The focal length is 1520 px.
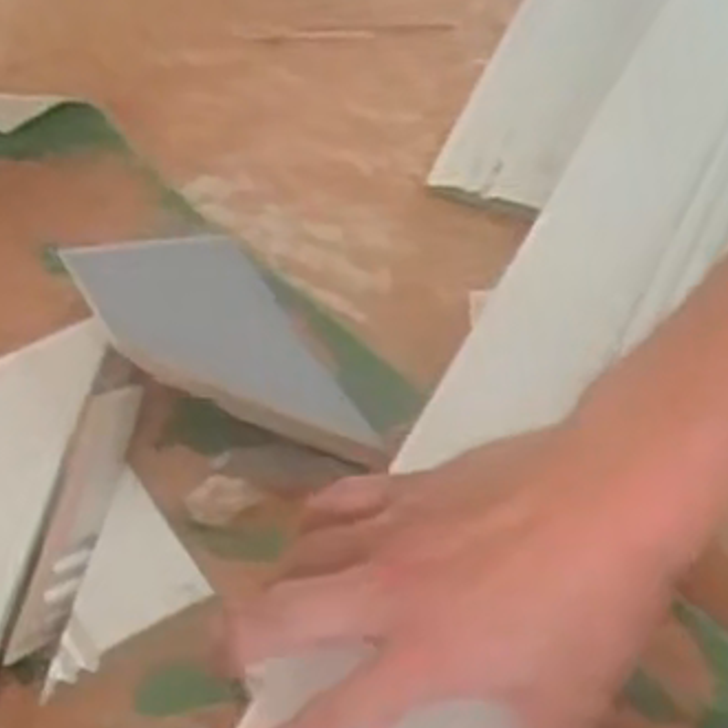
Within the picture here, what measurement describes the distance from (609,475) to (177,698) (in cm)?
25.9

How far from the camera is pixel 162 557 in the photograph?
693mm

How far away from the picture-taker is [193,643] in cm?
66.3

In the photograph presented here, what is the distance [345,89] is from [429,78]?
0.056 m

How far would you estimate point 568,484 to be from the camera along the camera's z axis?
482 millimetres

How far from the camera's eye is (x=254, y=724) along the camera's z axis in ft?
1.781

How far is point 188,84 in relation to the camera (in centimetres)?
92.7

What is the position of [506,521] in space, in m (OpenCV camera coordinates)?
(0.045, 0.050, 0.494)

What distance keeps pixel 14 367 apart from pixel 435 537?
0.308 m

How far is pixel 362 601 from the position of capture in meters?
0.520

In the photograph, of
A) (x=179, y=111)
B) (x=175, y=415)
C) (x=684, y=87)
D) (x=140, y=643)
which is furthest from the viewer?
(x=179, y=111)

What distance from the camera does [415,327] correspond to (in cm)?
80.9

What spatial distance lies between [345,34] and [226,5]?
0.079 meters

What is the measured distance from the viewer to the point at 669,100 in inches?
31.85

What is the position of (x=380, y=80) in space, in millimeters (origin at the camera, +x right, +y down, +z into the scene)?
(10, -176, 946)

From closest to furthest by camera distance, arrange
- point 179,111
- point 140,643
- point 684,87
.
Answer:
point 140,643 < point 684,87 < point 179,111

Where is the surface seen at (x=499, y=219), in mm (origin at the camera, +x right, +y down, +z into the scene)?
(75, -81, 856)

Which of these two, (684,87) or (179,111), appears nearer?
(684,87)

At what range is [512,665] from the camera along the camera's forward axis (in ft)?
1.632

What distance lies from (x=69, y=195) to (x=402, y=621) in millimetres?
419

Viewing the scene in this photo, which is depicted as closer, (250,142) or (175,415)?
(175,415)

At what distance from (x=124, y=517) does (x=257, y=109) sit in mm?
312

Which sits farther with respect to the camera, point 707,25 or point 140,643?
point 707,25
